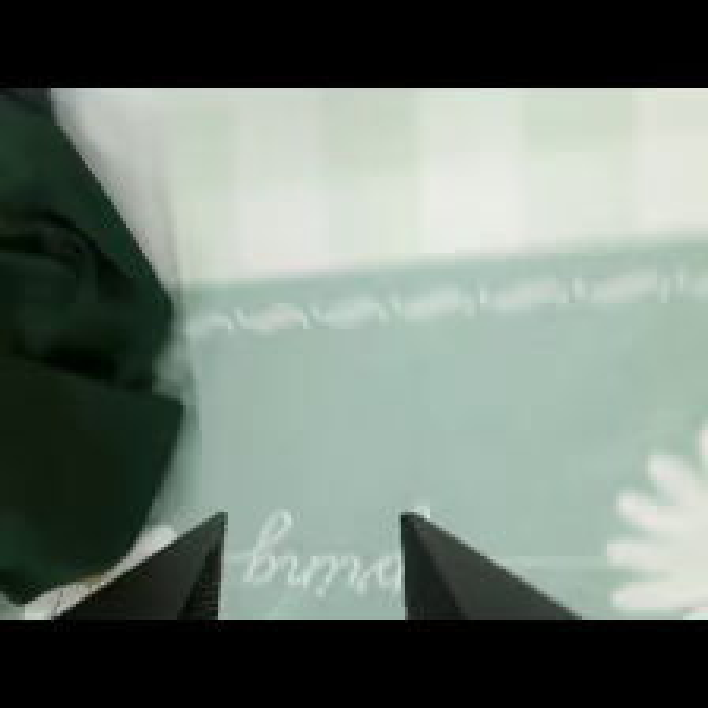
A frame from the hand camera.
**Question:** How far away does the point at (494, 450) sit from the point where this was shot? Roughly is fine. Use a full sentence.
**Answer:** The range from the camera to the point at (494, 450) is 12 inches.

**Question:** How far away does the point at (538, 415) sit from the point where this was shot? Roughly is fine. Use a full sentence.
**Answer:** The range from the camera to the point at (538, 415) is 12 inches.

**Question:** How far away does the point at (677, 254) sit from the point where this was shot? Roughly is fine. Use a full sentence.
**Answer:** The range from the camera to the point at (677, 254) is 10 inches.

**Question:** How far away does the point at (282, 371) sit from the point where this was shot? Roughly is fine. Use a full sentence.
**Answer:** The range from the camera to the point at (282, 371) is 13 inches.

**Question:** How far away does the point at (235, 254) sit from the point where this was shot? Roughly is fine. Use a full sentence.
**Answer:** The range from the camera to the point at (235, 254) is 13 inches.

